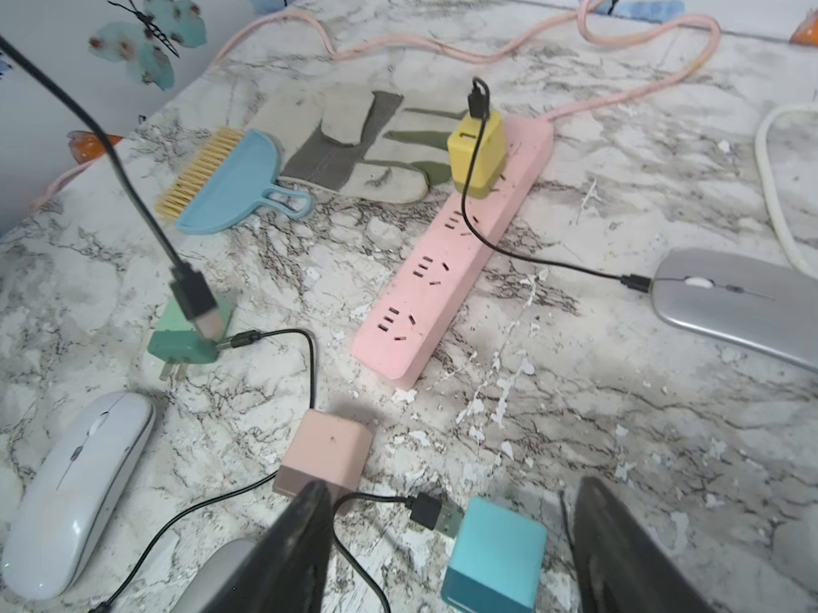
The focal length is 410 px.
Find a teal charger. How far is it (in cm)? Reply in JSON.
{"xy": [491, 569], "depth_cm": 19.3}
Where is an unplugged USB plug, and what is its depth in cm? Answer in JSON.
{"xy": [436, 514], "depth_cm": 22.4}
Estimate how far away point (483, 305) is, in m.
0.293
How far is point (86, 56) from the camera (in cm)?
49.1
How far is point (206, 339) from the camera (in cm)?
29.6
